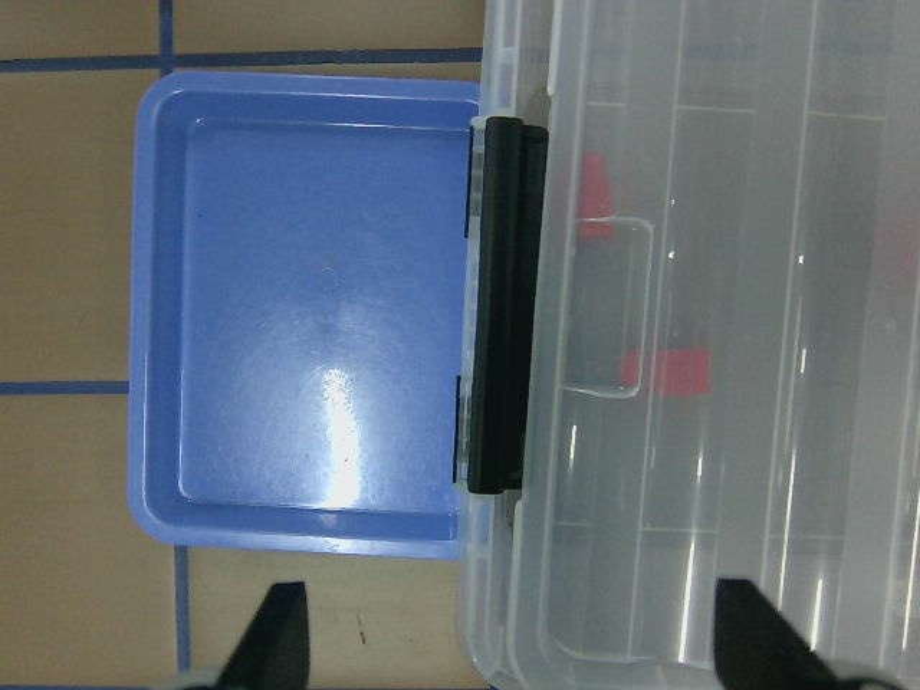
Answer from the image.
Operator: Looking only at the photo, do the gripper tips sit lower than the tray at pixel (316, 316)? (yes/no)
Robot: yes
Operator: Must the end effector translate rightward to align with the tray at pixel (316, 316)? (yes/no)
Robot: no
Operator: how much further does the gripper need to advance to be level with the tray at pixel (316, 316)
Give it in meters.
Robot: 0.331
